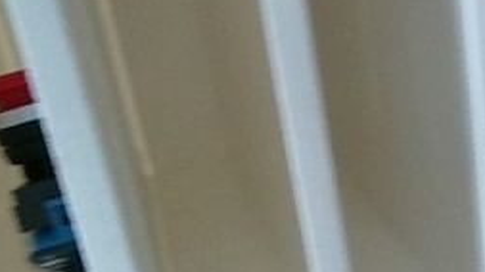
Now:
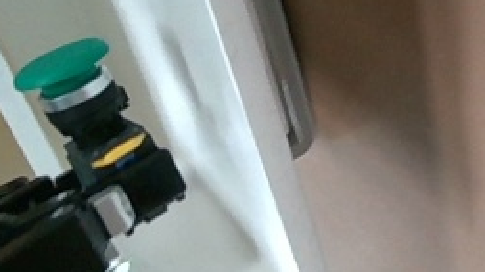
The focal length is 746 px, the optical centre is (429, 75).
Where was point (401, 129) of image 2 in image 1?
out of view
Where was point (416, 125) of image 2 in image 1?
out of view
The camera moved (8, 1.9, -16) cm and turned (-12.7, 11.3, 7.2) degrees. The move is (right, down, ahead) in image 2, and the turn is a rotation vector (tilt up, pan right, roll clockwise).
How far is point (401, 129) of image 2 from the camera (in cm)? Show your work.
Same point in image 1: out of view, so can't triangulate
Depth by eye ≈ 38.2 cm
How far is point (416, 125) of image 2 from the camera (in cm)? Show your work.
Same point in image 1: out of view, so can't triangulate
Depth by eye ≈ 36.4 cm
